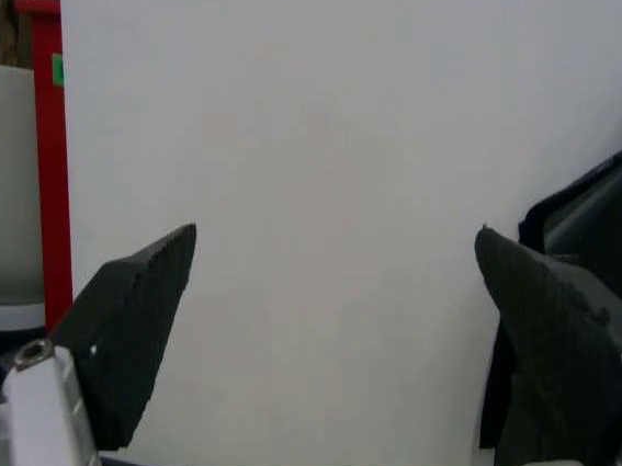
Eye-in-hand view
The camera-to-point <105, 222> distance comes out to 490 mm.
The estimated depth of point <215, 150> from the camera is 462 mm.
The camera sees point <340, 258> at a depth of 478 mm.
